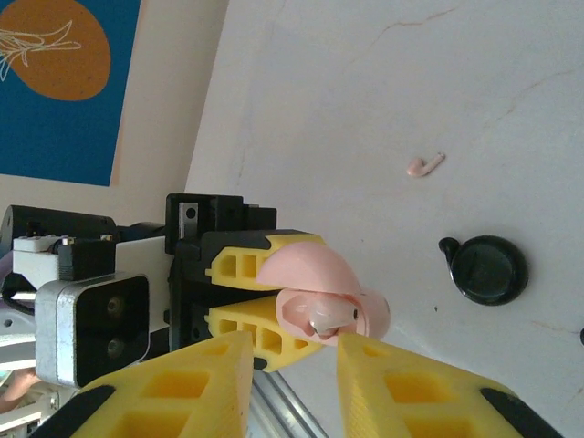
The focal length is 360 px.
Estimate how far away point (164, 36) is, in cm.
66.9
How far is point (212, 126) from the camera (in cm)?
65.1
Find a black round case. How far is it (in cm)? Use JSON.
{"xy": [490, 268], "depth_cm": 24.3}
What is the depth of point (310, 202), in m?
0.422
